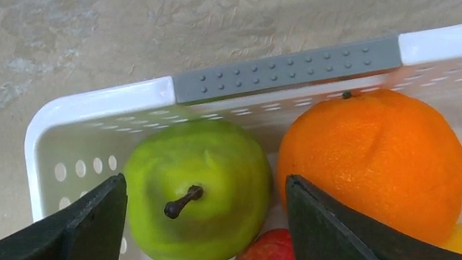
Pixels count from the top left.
Which direction, left or right, must x grow across the image so that the dimpled orange near <371, 161> gets a larger x than the waxy green pear near <199, 170>?
=> Right
Would a sideways shift to the camera's right take the gripper toward or away from the dimpled orange near <371, 161>?
=> Toward
